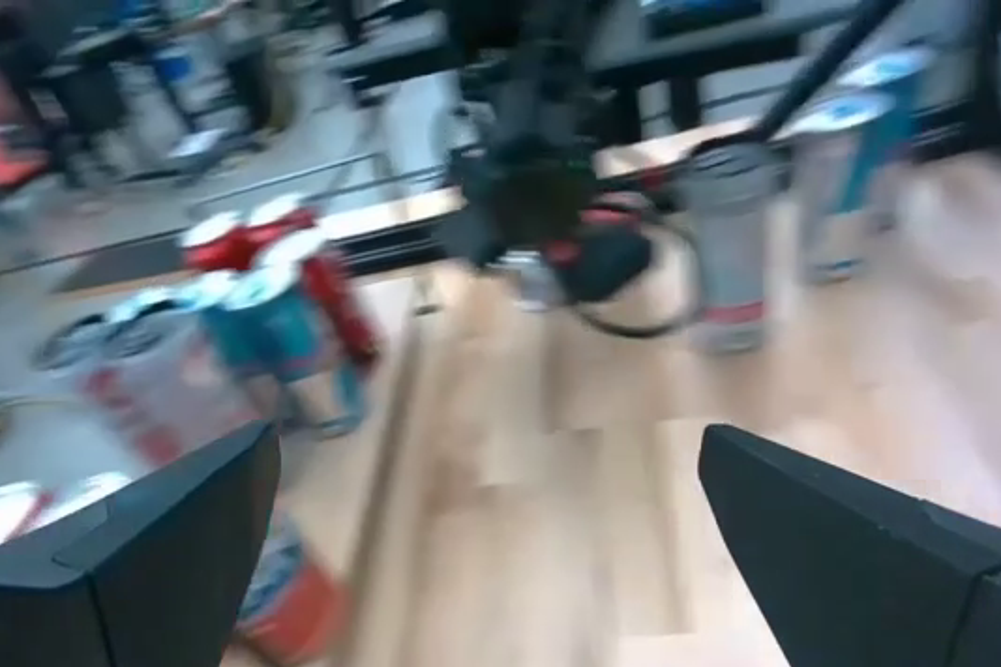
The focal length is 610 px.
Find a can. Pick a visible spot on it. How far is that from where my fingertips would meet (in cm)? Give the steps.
Where the fingertips would meet: at (492, 448), depth ≈ 11.0 cm
Can: at (304, 250), depth ≈ 46.0 cm
Forward = object depth - fingertip depth = 46.0 - 11.0 = 35.0 cm
Right of the fingertips ≈ -11.0 cm
Down from the fingertips ≈ -8.9 cm
Straight-line distance = √(forward² + right² + down²) = √(35.0² + (-11.0)² + (-8.9)²) = 37.8 cm
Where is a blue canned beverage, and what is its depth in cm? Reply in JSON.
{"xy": [287, 325], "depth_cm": 41.1}
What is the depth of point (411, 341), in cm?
61.6
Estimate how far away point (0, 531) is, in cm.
32.7
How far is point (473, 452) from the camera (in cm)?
48.2
